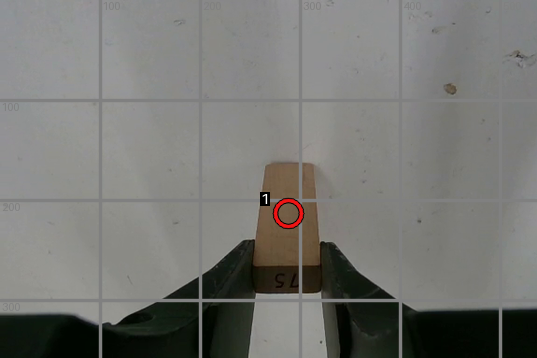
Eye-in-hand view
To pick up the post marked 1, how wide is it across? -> 0.025 m
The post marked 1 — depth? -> 0.155 m
